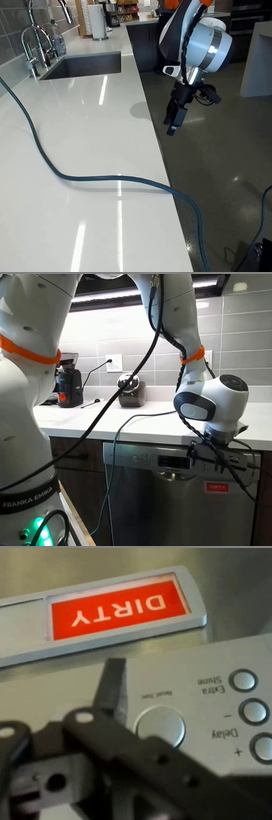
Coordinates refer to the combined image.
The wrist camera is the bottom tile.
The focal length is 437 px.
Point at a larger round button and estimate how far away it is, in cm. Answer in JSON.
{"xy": [162, 724], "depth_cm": 18.8}
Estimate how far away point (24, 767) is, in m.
0.10
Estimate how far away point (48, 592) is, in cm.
26.2
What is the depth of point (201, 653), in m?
0.21
